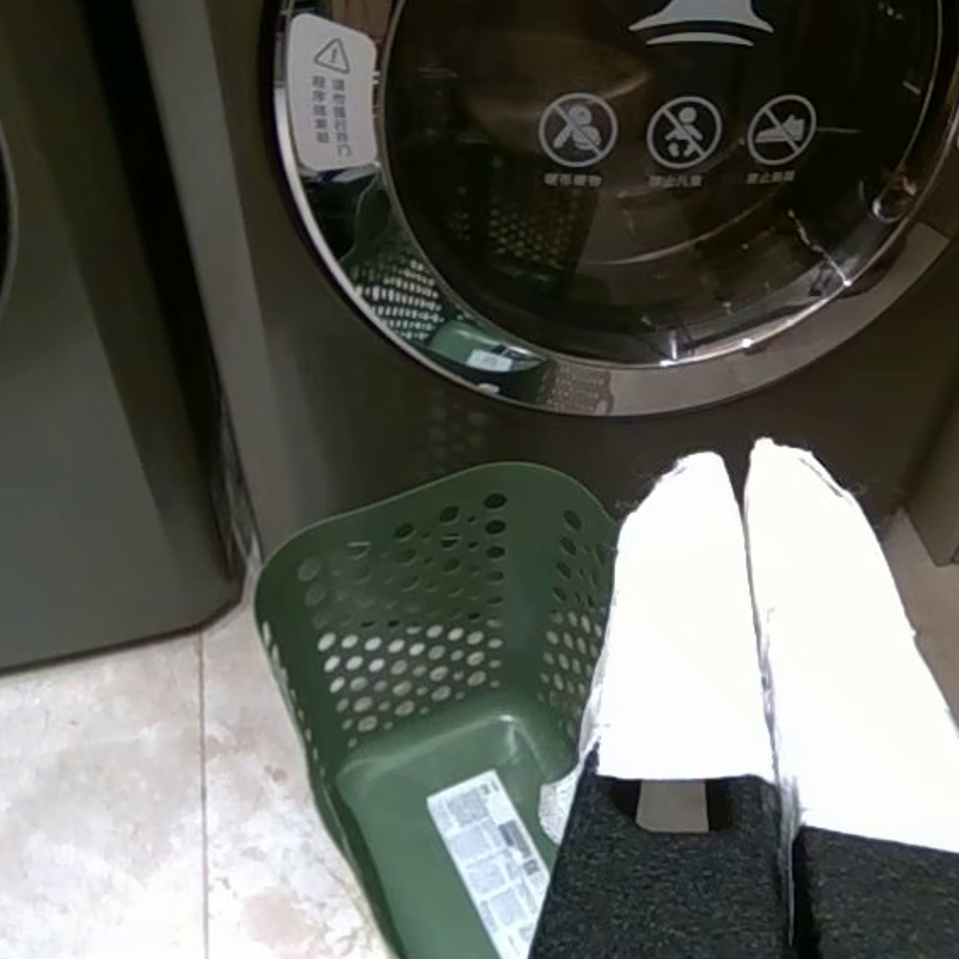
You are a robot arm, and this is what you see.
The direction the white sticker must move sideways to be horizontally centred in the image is right.
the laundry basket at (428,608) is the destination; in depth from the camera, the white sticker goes farther
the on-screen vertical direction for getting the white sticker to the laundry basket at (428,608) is down
